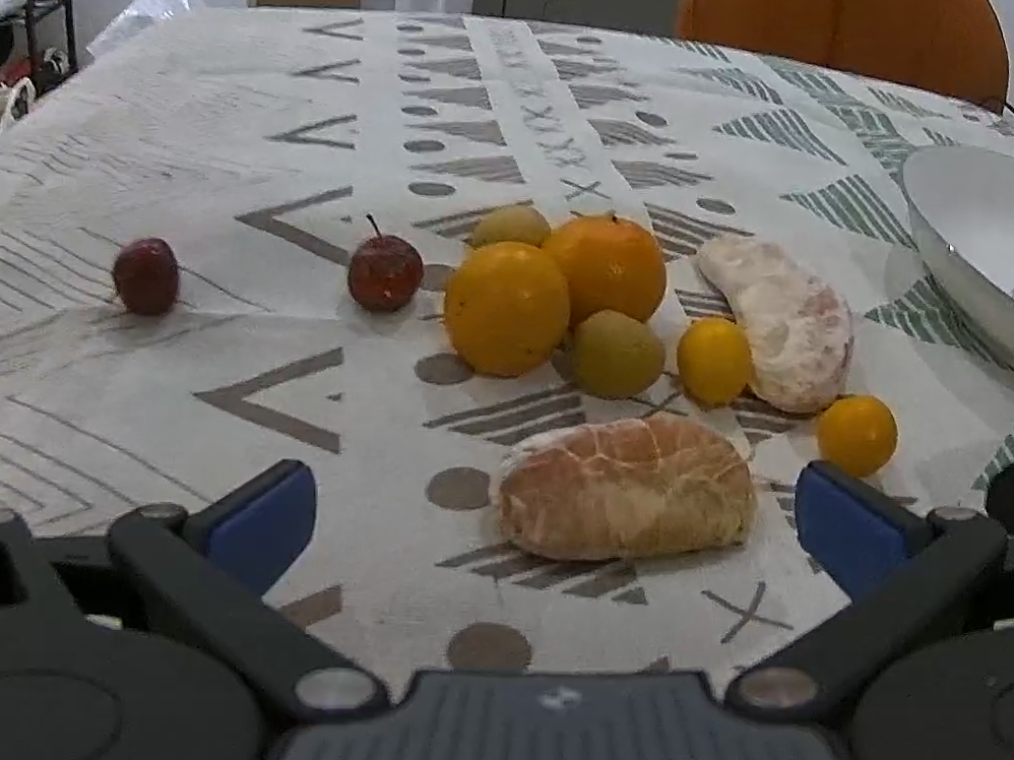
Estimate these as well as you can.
**I'm curious how wide the yellow round fruit at (506, 309) is. Give it in millimetres. No need to be exact.**
about 36 millimeters

**Depth of the yellow round fruit at (506, 309) from the viewer in millimetres? No need to be exact.**
about 213 millimeters

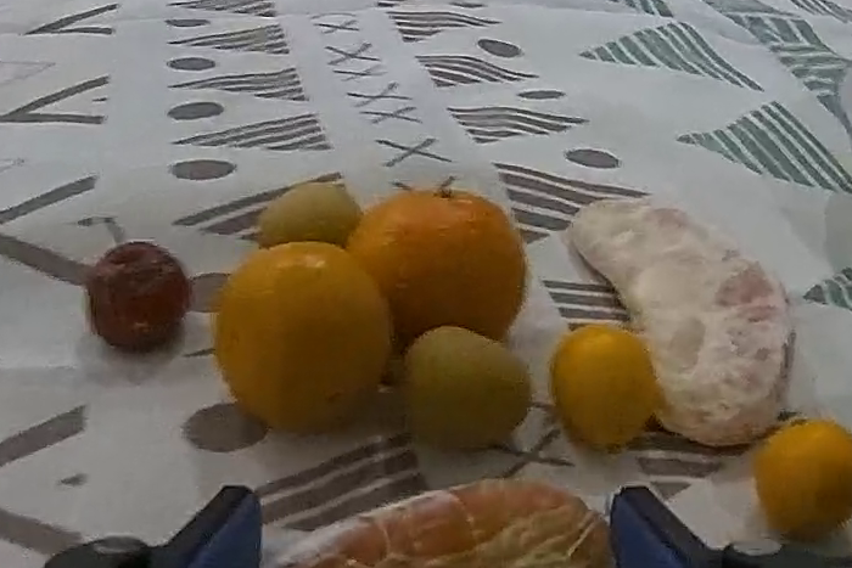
**Depth of the yellow round fruit at (303, 337) from the viewer in millimetres? No need to be exact.**
about 176 millimeters

